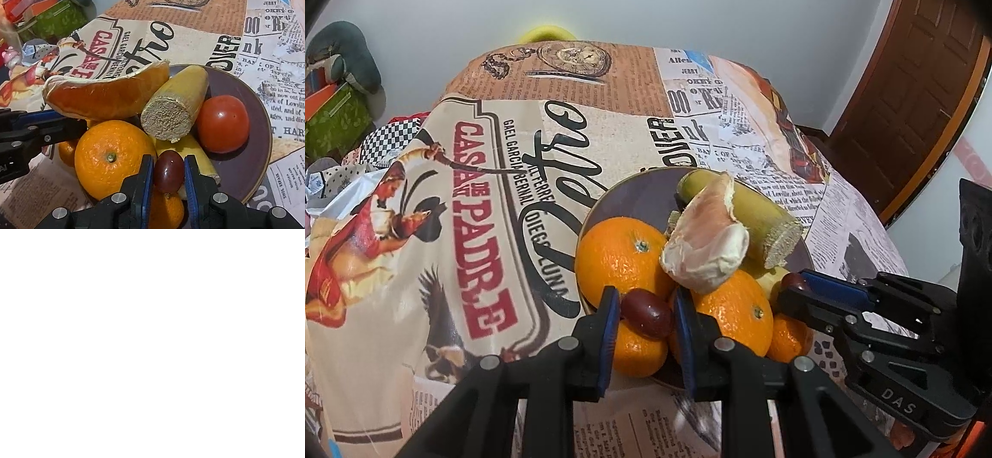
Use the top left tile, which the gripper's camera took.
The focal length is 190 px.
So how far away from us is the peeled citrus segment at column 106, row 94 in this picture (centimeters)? 13.5 cm
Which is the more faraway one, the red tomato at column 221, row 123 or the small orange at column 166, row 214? the red tomato
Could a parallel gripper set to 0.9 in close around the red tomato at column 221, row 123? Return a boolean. false
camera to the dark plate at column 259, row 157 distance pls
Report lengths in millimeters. 143 mm
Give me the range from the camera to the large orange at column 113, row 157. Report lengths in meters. 0.125 m
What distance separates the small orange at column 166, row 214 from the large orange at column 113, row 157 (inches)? 2.0 in
